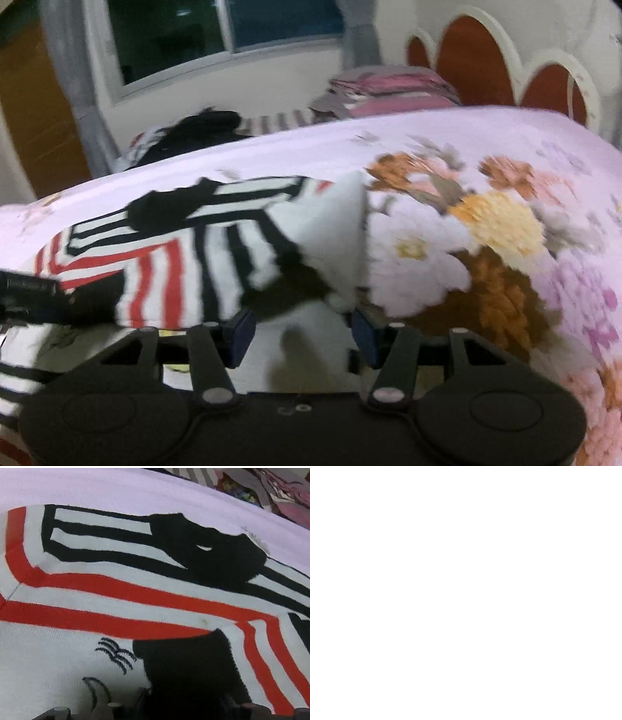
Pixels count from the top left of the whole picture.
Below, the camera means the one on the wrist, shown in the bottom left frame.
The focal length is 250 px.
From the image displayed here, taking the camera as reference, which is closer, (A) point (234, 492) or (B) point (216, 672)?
(B) point (216, 672)

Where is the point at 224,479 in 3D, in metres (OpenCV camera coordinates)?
(0.381, -0.690, 1.292)

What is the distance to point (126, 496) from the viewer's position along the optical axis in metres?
0.329

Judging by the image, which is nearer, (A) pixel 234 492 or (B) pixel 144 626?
(B) pixel 144 626

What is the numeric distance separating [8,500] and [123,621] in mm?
242

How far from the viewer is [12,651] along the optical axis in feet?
0.476

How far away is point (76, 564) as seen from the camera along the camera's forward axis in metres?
0.214

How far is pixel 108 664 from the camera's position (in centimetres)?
16.0

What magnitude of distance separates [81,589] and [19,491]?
215 mm

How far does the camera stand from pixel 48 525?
0.775 feet

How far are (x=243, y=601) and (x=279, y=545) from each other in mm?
196

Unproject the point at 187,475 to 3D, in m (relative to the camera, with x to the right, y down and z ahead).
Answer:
(0.166, -0.697, 1.306)

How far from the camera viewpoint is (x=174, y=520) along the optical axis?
0.983ft

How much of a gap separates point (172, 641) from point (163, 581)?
6.4cm

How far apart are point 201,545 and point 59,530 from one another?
16.0cm

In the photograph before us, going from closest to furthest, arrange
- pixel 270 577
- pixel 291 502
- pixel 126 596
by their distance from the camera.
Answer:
pixel 126 596 < pixel 270 577 < pixel 291 502

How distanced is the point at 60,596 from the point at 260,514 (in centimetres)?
39.4

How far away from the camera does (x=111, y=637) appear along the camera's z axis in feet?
0.575

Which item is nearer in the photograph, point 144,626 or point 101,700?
point 101,700

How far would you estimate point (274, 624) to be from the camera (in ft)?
0.738

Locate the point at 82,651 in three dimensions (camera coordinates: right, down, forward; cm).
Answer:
(-5.1, 3.8, 16.1)

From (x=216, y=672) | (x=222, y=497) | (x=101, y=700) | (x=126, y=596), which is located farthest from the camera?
(x=222, y=497)

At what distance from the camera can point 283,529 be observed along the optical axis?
41.9 cm
